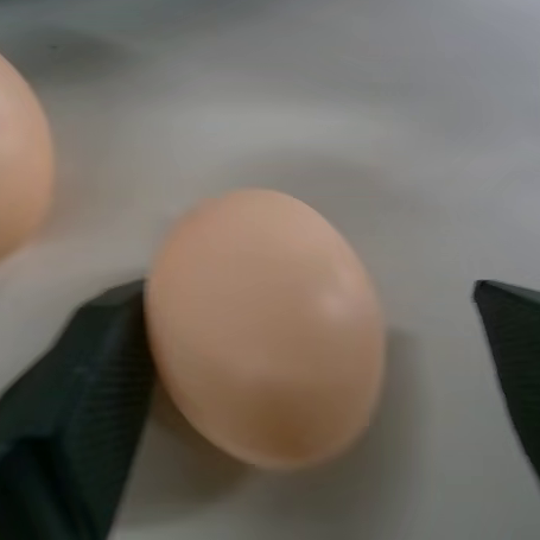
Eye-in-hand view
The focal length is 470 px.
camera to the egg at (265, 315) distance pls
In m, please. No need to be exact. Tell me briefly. The distance from the camera to the egg at (265, 315) is 0.08 m.
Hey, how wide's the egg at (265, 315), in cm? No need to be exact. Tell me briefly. A gripper closing on the egg at (265, 315) needs an opening of about 4 cm.
